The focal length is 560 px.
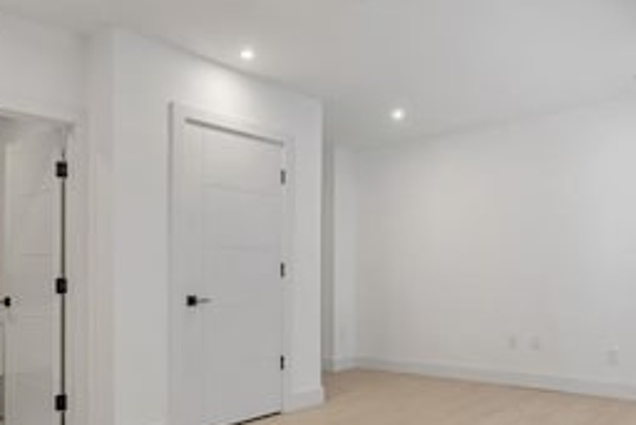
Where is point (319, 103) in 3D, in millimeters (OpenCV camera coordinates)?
(47, -902, 5088)

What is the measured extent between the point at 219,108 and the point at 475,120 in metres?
2.72

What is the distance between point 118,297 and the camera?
350 centimetres

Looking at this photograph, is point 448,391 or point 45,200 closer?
point 45,200

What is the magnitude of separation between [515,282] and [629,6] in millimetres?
2881

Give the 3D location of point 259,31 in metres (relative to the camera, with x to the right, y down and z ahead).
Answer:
(-0.33, -1.08, 3.70)

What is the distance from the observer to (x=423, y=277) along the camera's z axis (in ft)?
20.1

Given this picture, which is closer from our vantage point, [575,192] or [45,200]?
[45,200]

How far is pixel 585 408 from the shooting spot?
4231 millimetres

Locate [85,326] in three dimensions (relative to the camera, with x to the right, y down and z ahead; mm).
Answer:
(-1442, 753, 3604)

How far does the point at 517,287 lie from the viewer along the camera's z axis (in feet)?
17.7

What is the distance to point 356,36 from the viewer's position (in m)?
3.76

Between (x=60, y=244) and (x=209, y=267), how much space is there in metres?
0.95

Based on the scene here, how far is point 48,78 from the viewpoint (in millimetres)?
3679

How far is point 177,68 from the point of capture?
158 inches

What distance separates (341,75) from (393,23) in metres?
0.98

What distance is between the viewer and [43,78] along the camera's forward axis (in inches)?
144

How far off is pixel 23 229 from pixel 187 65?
1601 mm

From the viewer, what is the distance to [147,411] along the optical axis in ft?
11.5

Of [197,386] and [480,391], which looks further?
[480,391]

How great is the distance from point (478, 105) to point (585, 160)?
1.10m
